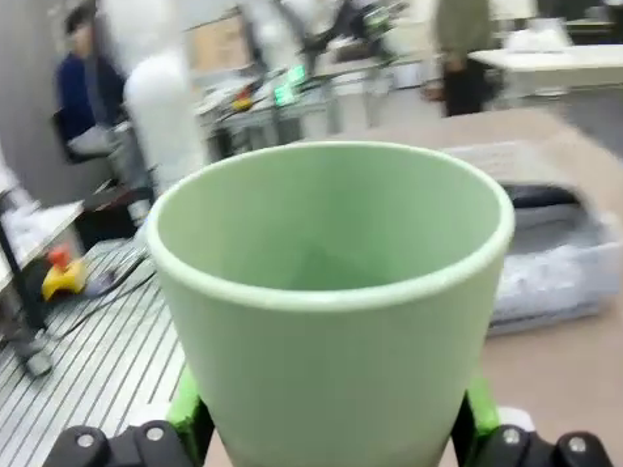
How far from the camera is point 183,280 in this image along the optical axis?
0.082 m

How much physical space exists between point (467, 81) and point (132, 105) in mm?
1829

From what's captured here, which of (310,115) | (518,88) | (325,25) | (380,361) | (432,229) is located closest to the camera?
(380,361)

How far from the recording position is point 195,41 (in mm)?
2978

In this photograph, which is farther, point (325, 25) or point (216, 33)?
point (216, 33)

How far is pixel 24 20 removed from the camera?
2.940 metres

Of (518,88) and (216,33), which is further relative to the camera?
(216,33)

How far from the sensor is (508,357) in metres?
0.347

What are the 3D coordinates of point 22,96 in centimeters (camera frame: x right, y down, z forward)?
(-216.7, -102.0, 298.4)

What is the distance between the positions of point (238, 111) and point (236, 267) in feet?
7.433

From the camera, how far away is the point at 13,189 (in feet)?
3.357

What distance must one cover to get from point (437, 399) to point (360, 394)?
21mm

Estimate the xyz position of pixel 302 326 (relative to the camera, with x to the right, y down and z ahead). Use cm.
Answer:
(-0.1, 1.5, 7.5)

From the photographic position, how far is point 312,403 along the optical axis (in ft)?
0.280

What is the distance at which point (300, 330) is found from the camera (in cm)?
7.5

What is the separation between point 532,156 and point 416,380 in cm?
52.1

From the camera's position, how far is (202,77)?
10.106 ft

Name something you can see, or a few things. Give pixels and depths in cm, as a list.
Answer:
- basket (554, 249): 37.3 cm
- cup (331, 317): 7.3 cm
